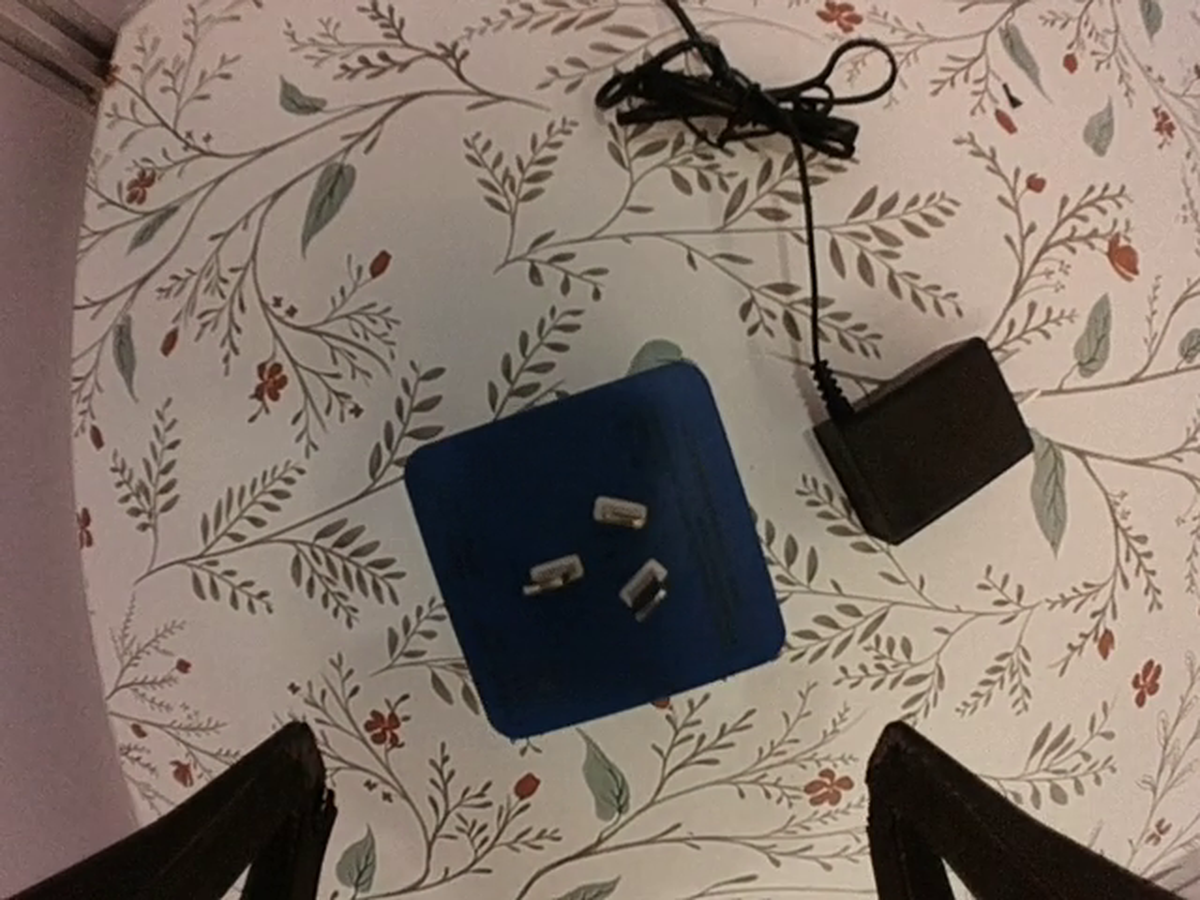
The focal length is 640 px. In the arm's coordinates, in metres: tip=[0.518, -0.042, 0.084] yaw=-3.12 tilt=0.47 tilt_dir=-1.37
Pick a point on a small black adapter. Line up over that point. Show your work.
Small black adapter: at (927, 439)
Spot straight below the gripper: (606, 722)
Error right in the picture: about 0.077 m
Error up in the picture: about 0.055 m
Picture right, in the arm's axes = (cos(yaw), sin(yaw)) = (cos(-3.12), sin(-3.12)) = (-1.000, -0.022)
Picture up, in the arm's axes = (-sin(yaw), cos(yaw)) = (0.022, -1.000)
Move = error right * picture right + error up * picture up = 0.077 * (-1.000, -0.022) + 0.055 * (0.022, -1.000) = (-0.076, -0.057) m
Goal = tip + move = (0.518, -0.042) + (-0.076, -0.057) = (0.442, -0.099) m
Distance to move = sqrt((-0.076)^2 + (-0.057)^2) = 0.095 m
Lined up to begin with (within 0.02 m)? 0.095 >= 0.02, so no
